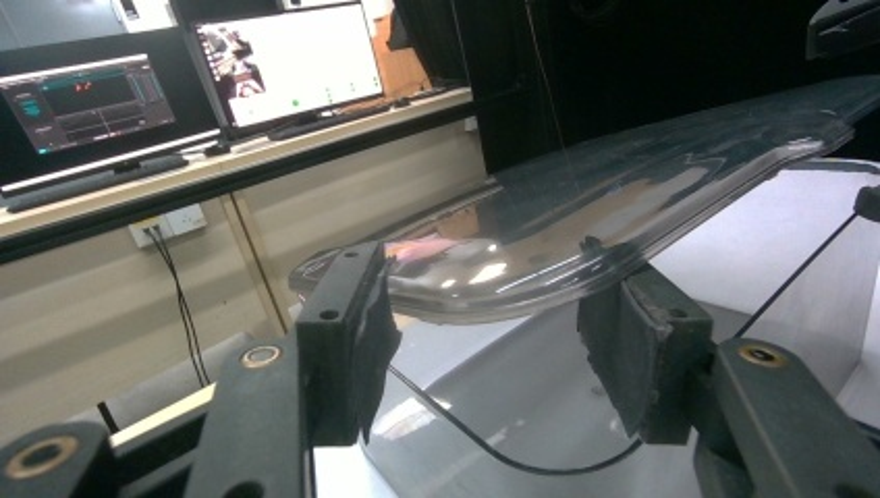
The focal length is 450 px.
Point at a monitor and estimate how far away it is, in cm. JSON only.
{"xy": [289, 63], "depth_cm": 156.6}
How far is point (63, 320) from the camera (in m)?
1.072
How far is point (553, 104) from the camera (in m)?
1.375
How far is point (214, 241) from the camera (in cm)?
125.2
